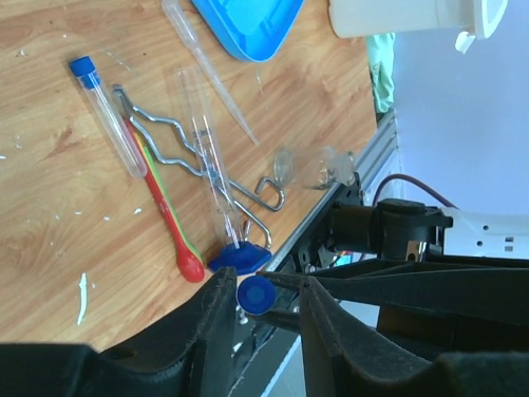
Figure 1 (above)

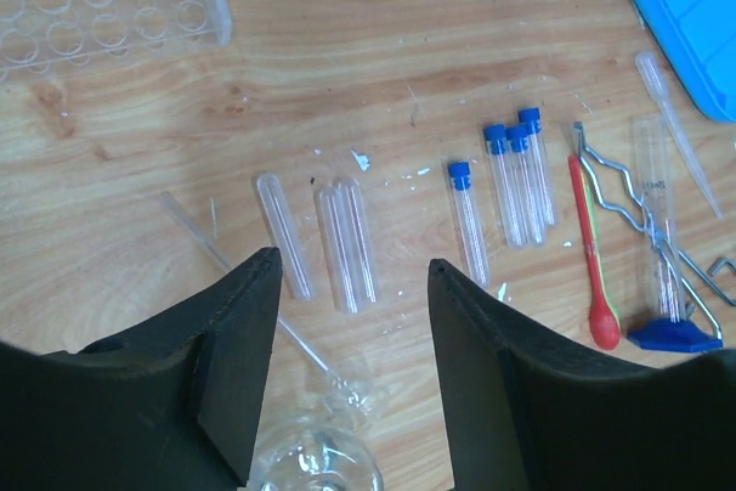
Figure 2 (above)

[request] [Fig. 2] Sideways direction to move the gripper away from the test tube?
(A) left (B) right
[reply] A
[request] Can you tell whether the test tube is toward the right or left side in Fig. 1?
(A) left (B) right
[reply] A
